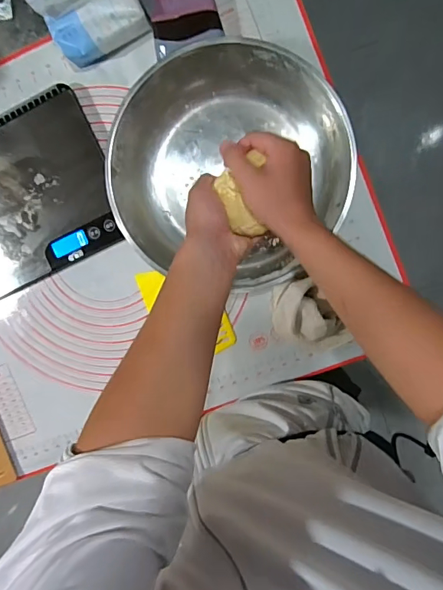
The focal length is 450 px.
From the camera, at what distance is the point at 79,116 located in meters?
0.627

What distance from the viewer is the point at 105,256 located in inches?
26.15

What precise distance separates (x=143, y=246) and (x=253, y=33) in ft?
1.090

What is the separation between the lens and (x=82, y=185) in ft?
2.102

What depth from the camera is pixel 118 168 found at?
585 mm

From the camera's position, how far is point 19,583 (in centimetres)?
28.0

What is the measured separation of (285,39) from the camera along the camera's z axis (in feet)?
1.983

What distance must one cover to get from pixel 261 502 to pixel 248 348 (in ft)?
1.003

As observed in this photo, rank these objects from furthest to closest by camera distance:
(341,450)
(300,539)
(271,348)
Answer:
(271,348)
(341,450)
(300,539)

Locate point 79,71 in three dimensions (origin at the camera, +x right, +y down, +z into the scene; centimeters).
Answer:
(-20.4, -32.2, 63.4)

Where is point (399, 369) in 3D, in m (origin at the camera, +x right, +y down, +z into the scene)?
(0.151, 0.064, 0.385)

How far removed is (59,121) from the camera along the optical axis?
0.625 m

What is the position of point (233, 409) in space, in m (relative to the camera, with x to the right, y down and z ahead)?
(0.017, 0.151, 0.605)

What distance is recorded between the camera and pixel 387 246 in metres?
0.618

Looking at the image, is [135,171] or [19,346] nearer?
[135,171]

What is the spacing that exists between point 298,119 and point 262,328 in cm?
29.3

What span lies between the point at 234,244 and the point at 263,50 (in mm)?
264

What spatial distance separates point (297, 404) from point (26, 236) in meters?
0.453

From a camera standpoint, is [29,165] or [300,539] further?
[29,165]

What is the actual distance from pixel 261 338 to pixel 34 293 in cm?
34.6

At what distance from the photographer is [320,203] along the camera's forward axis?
617mm

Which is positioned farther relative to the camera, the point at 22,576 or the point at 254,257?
the point at 254,257

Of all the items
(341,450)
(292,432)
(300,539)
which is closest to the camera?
(300,539)
